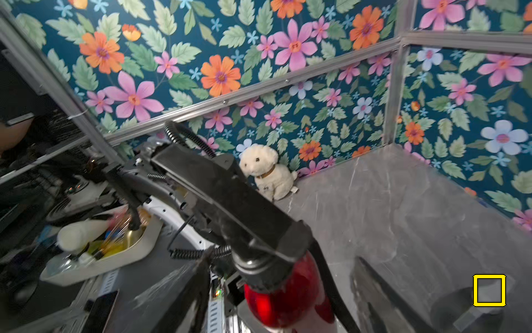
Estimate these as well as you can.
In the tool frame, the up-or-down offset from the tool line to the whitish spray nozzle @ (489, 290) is 7.4 in down.
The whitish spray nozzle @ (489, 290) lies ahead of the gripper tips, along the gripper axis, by 4.0 in.
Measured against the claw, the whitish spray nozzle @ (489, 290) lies right.
